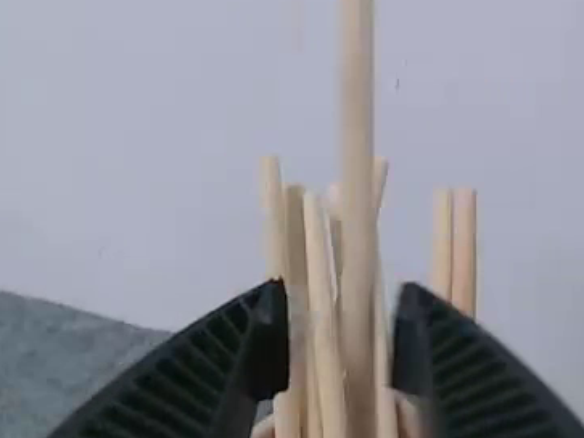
Q1. If I'm looking through this camera, how far away is the spot at pixel (187,361)?
(A) 210 millimeters (B) 413 millimeters (C) 106 millimeters
A1. (C) 106 millimeters

Q2. please estimate depth for the spot at pixel (55,189)
(A) 315 millimeters (B) 474 millimeters
A2. (B) 474 millimeters

Q3. Roughly how far is the spot at pixel (121,330) from the spot at pixel (143,272) in the actual scene?
(A) 159 millimeters (B) 46 millimeters (C) 85 millimeters
A3. (B) 46 millimeters

Q4. Does the spot at pixel (143,272) lie beyond 300 millimeters of the camera?
(A) No (B) Yes
A4. (B) Yes

Q5. The spot at pixel (232,42) vs the spot at pixel (121,330): is the first one nearer the camera?
(A) Yes (B) No
A5. (A) Yes

Q6. does the camera sit more than 200 millimeters from the spot at pixel (554,165)
(A) No (B) Yes
A6. (B) Yes

Q7. Camera-to-spot at pixel (129,239) range?
(A) 466 millimeters (B) 295 millimeters (C) 186 millimeters (D) 118 millimeters
A7. (A) 466 millimeters

